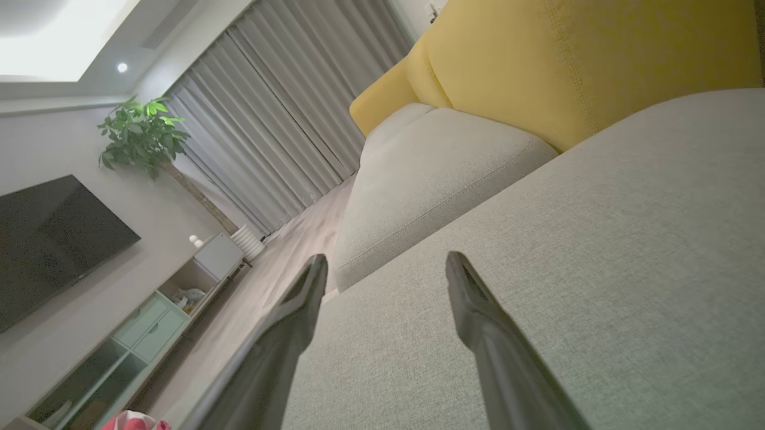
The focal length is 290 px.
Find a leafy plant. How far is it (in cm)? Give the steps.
Position in the image: (140, 135)
Edges: (107, 167), (169, 113)
Span in the image = √((169 − 107)² + (167 − 113)²) = 82 px
Physical span ≈ 76.5 cm
Depth = focal length × physical span ÷ span in the image = 290 × 76.5 ÷ 82 = 270.5 cm
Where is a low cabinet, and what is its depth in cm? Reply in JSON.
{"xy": [149, 323], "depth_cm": 193.3}
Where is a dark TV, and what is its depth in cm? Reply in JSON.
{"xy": [54, 238], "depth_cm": 190.2}
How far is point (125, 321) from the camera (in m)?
1.814
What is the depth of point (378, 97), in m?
2.644
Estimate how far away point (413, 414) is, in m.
0.217
